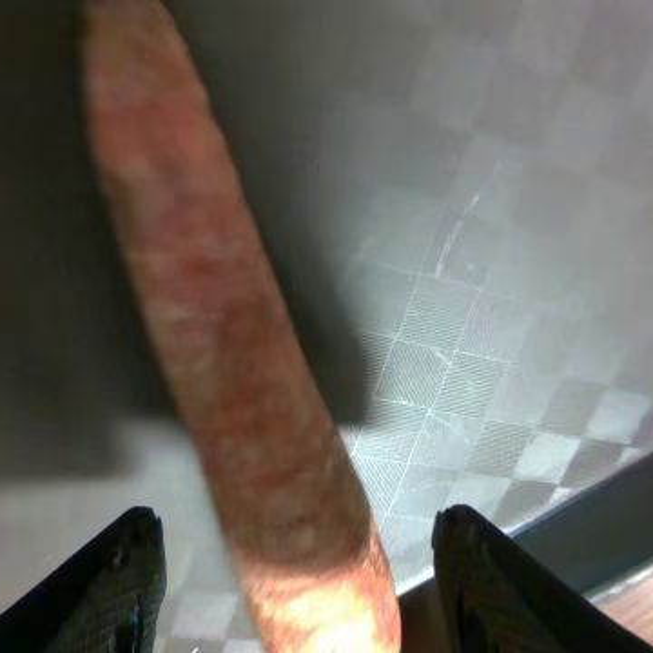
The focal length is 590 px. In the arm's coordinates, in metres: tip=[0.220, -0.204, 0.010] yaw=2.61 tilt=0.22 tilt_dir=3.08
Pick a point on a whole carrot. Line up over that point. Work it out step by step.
Whole carrot: at (296, 517)
Spot straight below the gripper: (288, 536)
Error right in the picture ≈ 0.001 m
Error up in the picture ≈ 0.009 m
Picture right, in the arm's axes = (cos(yaw), sin(yaw)) = (cos(2.61), sin(2.61)) = (-0.862, 0.507)
Picture up, in the arm's axes = (-sin(yaw), cos(yaw)) = (-0.507, -0.862)
Move = error right * picture right + error up * picture up = 0.001 * (-0.862, 0.507) + 0.009 * (-0.507, -0.862) = (-0.005, -0.007) m
Target = tip + move = (0.220, -0.204) + (-0.005, -0.007) = (0.215, -0.211) m
Length of the move = sqrt((-0.005)^2 + (-0.007)^2) = 0.009 m
Lined up before the move (within 0.02 m)? 0.009 < 0.02, so yes
